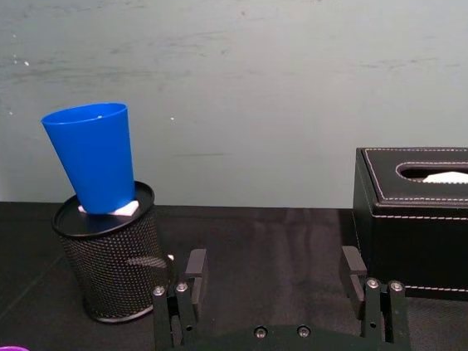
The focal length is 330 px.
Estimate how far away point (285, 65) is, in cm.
66.0
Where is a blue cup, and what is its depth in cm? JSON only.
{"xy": [90, 134], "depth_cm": 23.3}
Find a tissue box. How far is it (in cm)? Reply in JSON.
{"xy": [441, 238], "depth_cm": 26.6}
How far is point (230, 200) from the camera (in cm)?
80.2
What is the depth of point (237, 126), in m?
0.724
